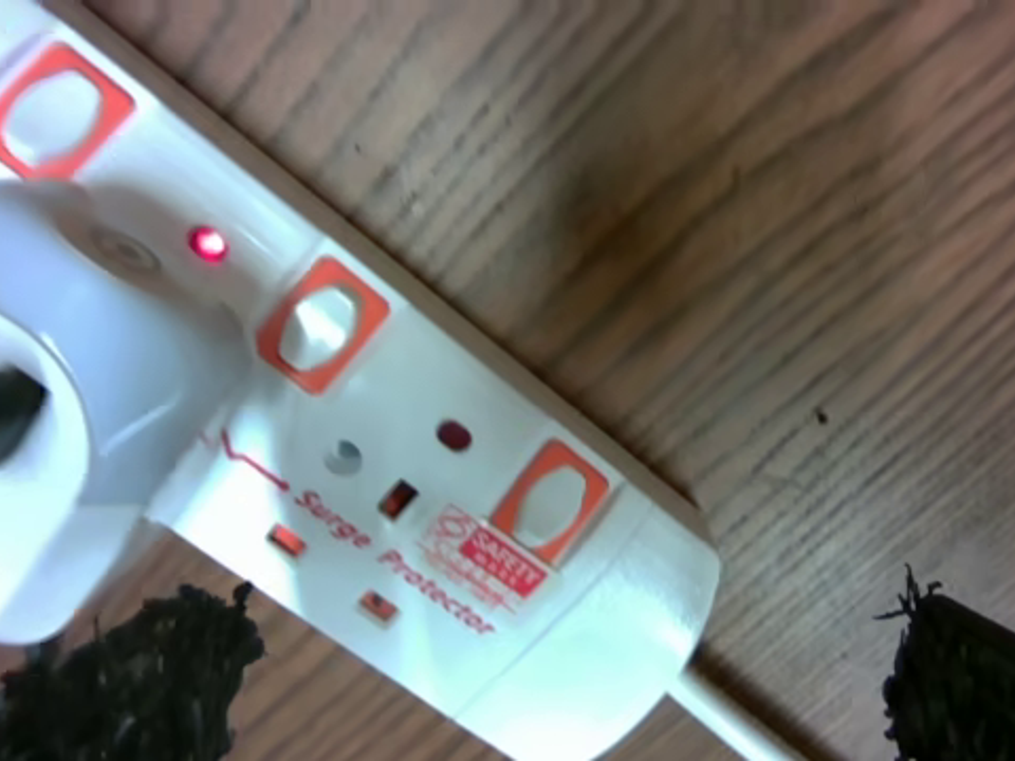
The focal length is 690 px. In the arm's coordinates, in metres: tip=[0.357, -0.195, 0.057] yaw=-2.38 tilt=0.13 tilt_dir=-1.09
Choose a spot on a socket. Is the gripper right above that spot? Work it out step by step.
Socket: at (453, 508)
Going straight down, the gripper lands at: (568, 489)
Error right in the image ≈ -0.022 m
Error up in the image ≈ -0.003 m
Image right, in the arm's axes = (cos(yaw), sin(yaw)) = (cos(-2.38), sin(-2.38)) = (-0.724, -0.690)
Image up, in the arm's axes = (-sin(yaw), cos(yaw)) = (0.690, -0.724)
Move = error right × image right + error up × image up = -0.022 × (-0.724, -0.690) + (-0.003) × (0.690, -0.724) = (0.014, 0.017) m
New position = tip + move = (0.357, -0.195) + (0.014, 0.017) = (0.371, -0.178) m
Length of the move = √(0.014² + 0.017²) = 0.022 m
Lined up (within 0.02 m)? 0.022 ≥ 0.02, so no
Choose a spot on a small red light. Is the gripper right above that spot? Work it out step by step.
Small red light: at (212, 246)
Going straight down, the gripper lands at: (568, 489)
Error right in the image ≈ -0.062 m
Error up in the image ≈ 0.048 m
Image right, in the arm's axes = (cos(yaw), sin(yaw)) = (cos(-2.38), sin(-2.38)) = (-0.724, -0.690)
Image up, in the arm's axes = (-sin(yaw), cos(yaw)) = (0.690, -0.724)
Move = error right × image right + error up × image up = -0.062 × (-0.724, -0.690) + 0.048 × (0.690, -0.724) = (0.078, 0.008) m
New position = tip + move = (0.357, -0.195) + (0.078, 0.008) = (0.435, -0.187) m
Length of the move = √(0.078² + 0.008²) = 0.078 m
Lined up (within 0.02 m)? 0.078 ≥ 0.02, so no
